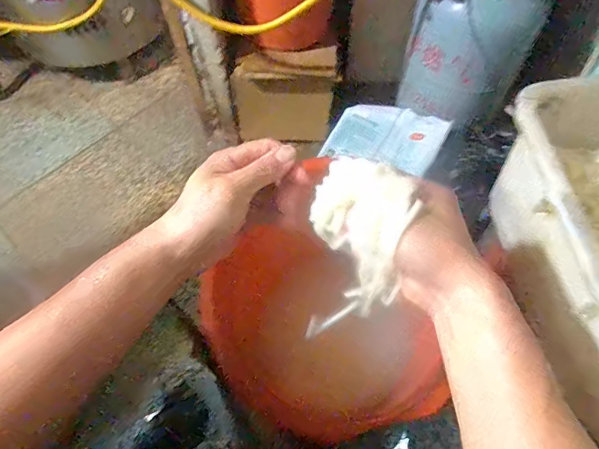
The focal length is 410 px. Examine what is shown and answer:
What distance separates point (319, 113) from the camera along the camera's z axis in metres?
1.272

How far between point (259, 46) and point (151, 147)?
0.558m

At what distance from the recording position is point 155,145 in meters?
1.452

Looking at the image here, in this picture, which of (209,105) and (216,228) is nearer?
(216,228)

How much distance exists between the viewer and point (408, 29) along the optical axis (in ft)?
3.609

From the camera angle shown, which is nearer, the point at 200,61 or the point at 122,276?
the point at 122,276

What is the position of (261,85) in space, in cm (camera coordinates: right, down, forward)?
(-11.0, -40.2, 119.2)

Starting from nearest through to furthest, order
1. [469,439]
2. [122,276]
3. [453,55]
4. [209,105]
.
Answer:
[469,439] → [122,276] → [453,55] → [209,105]

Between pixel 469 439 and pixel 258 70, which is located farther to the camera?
pixel 258 70

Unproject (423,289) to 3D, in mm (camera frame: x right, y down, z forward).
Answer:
(97, 51, 318)

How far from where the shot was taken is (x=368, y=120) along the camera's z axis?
3.811 feet

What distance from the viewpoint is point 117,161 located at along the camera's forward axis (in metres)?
1.392

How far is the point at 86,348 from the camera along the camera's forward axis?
1.062 ft

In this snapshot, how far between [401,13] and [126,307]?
104.8cm

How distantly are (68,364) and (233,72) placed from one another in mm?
971

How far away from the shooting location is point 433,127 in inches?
45.27

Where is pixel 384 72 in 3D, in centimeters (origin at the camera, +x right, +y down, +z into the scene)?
(24.6, -43.9, 118.0)

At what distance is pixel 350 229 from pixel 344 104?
978 mm

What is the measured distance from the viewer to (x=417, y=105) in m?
1.180

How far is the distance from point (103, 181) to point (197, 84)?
0.427m

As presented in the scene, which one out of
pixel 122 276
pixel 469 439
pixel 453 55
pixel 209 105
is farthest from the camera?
pixel 209 105

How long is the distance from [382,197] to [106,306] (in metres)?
0.229

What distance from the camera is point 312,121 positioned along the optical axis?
4.214 ft
